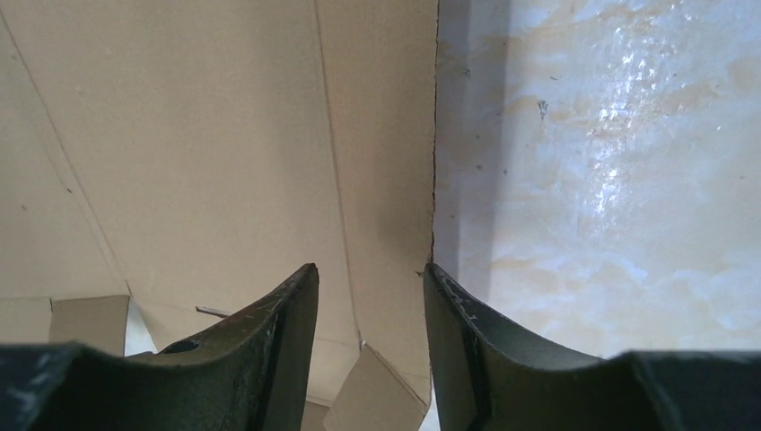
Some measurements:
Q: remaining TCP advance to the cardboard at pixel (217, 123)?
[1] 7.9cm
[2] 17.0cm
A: [1]
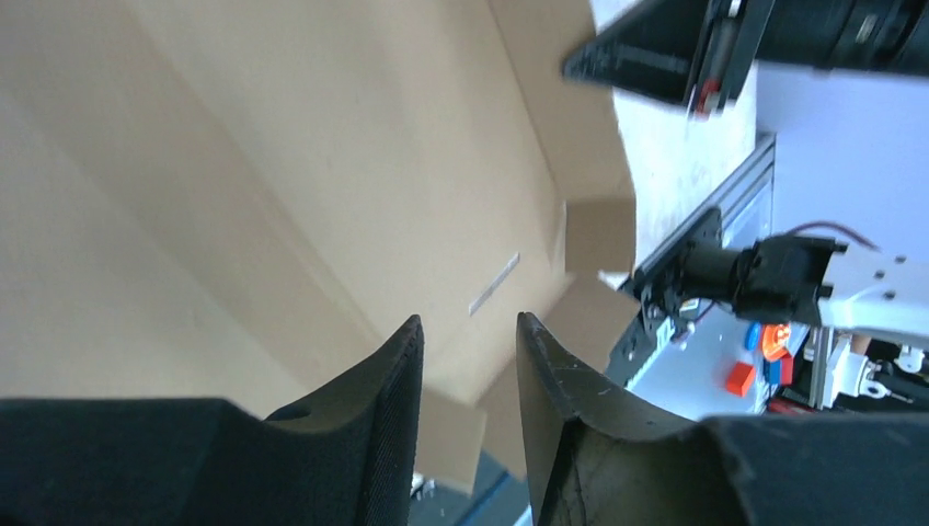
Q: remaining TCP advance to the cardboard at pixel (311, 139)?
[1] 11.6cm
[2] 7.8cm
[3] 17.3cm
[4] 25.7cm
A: [1]
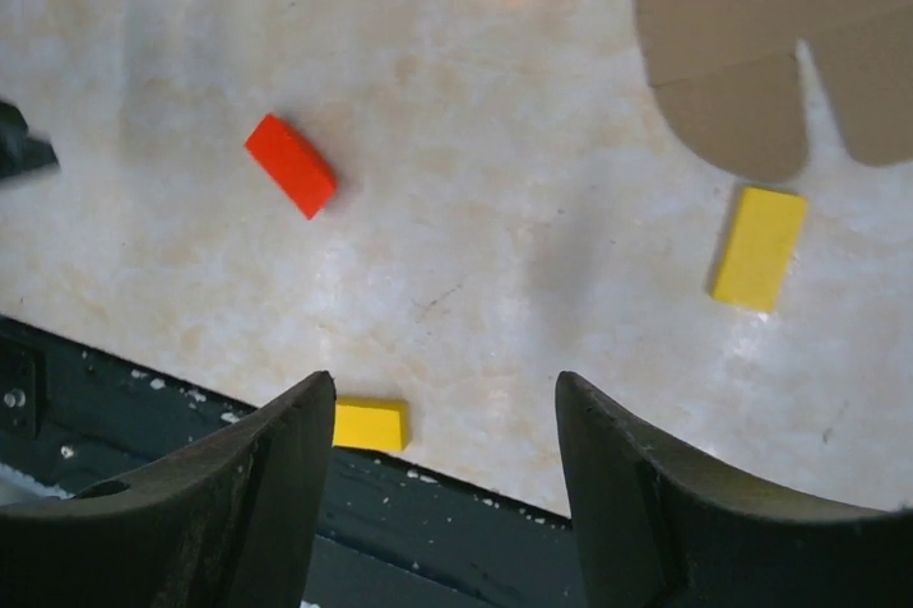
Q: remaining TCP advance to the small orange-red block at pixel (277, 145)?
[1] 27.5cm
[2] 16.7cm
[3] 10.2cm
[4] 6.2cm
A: [2]
